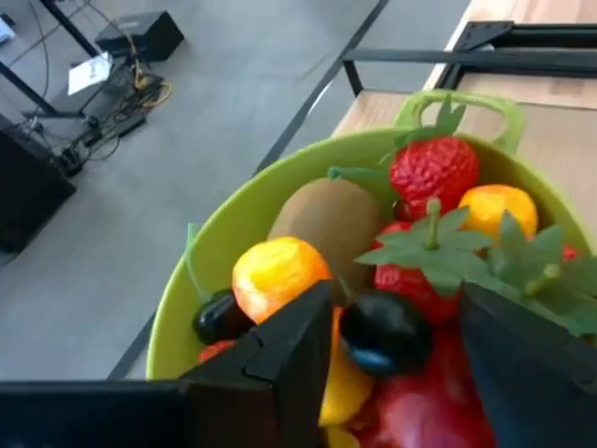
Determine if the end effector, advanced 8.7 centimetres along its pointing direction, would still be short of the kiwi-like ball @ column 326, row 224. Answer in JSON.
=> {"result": false}
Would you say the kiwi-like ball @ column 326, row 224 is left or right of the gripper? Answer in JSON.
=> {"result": "left"}
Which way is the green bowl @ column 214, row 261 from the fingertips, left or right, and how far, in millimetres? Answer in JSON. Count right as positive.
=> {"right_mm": -71}
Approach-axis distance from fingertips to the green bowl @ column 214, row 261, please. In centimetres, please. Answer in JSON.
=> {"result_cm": 5.4}
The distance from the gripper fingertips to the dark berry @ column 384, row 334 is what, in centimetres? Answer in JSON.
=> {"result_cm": 1.4}
